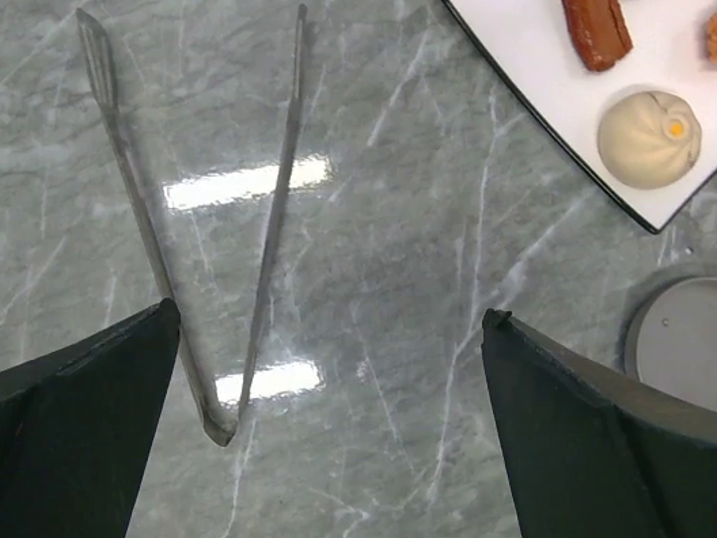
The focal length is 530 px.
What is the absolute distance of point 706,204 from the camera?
1.186 feet

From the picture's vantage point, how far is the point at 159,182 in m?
0.336

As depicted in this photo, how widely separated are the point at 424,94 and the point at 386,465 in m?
0.250

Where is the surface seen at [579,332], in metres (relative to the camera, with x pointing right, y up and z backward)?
(0.151, -0.043, -0.365)

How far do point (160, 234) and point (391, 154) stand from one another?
0.158m

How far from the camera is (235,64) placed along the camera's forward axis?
0.332 meters

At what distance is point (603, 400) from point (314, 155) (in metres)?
0.281

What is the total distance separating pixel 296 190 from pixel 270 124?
0.149 feet

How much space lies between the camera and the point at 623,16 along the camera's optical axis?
1.093 feet

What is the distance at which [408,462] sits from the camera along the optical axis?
368 mm

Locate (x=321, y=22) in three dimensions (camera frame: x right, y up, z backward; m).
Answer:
(-0.024, 0.157, -0.332)

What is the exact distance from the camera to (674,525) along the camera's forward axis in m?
0.063

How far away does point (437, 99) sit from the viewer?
0.342 m

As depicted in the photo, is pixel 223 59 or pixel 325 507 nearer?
pixel 223 59

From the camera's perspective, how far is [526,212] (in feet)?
1.162

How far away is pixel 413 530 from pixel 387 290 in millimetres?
170

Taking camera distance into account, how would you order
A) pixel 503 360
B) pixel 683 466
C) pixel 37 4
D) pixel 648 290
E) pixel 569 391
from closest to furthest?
1. pixel 683 466
2. pixel 569 391
3. pixel 503 360
4. pixel 37 4
5. pixel 648 290

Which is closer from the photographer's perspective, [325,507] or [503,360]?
[503,360]

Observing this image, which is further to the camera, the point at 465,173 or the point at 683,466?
the point at 465,173

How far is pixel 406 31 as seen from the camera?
33.6 centimetres

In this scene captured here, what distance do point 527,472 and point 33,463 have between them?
0.092 meters

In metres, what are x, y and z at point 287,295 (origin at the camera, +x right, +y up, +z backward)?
(-0.047, -0.017, -0.350)

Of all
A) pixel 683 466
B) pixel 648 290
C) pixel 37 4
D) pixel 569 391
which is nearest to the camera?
pixel 683 466
